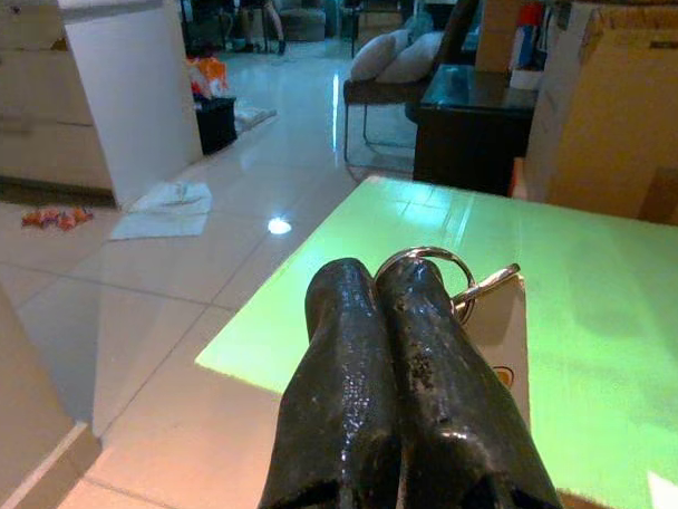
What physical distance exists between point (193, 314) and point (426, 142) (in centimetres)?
74.1

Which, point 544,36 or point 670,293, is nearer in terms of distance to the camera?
point 670,293

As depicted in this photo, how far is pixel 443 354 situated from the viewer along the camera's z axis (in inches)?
2.56

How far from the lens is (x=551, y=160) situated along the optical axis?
0.692 metres

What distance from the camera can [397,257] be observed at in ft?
0.354

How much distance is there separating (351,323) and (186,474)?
0.920m

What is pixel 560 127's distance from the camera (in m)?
0.652

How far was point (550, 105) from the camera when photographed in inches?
29.57

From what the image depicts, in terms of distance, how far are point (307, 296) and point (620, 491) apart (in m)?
0.294

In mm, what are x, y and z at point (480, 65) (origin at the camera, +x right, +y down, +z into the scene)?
(416, -556, 1312)

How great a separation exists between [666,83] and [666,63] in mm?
25

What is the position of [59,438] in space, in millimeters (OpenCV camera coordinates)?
(-511, 336, 829)

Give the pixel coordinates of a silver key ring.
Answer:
(435, 259)

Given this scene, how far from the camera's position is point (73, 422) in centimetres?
85.5

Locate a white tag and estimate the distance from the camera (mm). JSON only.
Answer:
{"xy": [501, 336], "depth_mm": 114}

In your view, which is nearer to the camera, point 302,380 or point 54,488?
point 302,380

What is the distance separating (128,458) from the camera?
878 mm

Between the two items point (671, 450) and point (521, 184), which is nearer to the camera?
point (671, 450)

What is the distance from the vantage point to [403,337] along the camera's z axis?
71 millimetres
